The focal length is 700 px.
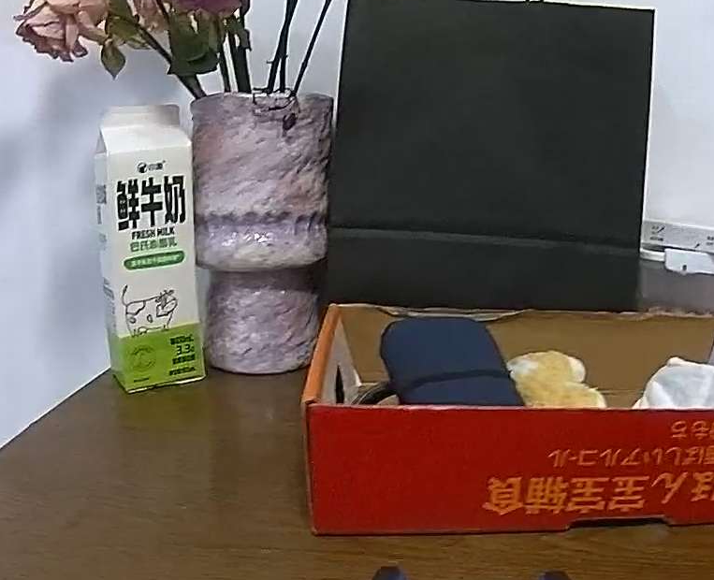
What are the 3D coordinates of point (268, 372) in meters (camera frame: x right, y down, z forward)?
(-0.078, 0.071, 0.608)

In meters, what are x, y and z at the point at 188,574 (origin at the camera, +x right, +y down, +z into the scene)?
(-0.084, 0.131, 0.307)

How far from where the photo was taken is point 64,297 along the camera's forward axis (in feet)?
2.462

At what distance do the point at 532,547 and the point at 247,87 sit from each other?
0.427 meters

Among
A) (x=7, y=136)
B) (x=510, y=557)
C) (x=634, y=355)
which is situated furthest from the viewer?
(x=7, y=136)

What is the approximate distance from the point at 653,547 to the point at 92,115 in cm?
67.6

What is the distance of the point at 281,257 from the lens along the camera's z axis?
579 mm

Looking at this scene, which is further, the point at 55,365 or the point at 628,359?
the point at 55,365

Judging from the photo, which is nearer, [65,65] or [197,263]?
[197,263]

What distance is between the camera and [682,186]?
63.4 centimetres

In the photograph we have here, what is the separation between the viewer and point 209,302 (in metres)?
0.625

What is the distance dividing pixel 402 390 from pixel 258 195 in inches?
9.73

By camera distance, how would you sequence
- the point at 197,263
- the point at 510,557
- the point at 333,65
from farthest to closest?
the point at 333,65, the point at 197,263, the point at 510,557

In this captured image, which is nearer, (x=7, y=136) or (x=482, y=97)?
(x=482, y=97)

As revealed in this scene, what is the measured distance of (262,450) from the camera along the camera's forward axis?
0.450 m

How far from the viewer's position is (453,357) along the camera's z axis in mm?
400

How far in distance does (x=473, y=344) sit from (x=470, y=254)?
162mm

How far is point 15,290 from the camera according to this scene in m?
0.760

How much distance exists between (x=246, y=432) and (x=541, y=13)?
1.305 ft

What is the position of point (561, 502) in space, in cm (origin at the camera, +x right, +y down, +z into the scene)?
(10.2, 10.7, 33.0)

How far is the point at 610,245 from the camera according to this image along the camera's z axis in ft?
1.777

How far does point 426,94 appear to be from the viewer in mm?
554

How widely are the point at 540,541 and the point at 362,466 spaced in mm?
99
